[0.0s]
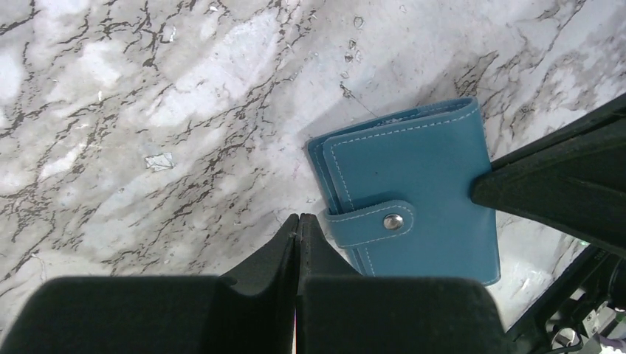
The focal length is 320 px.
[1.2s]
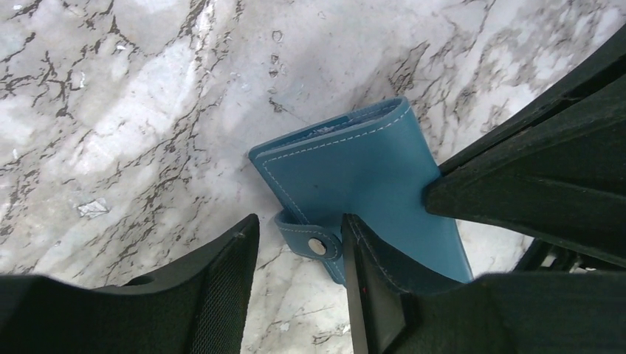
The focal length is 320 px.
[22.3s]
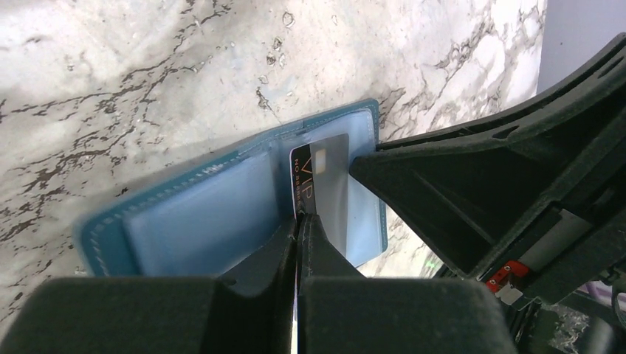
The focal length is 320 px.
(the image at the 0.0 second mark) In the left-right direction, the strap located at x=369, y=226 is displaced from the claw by 34 millimetres to the right.
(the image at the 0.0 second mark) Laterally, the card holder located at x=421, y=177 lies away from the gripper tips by 57 millimetres to the right.
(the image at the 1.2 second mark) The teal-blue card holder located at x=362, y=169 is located 40 millimetres from the end effector's fingertips.
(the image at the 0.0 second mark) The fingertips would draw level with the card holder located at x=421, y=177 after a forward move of 16 millimetres.
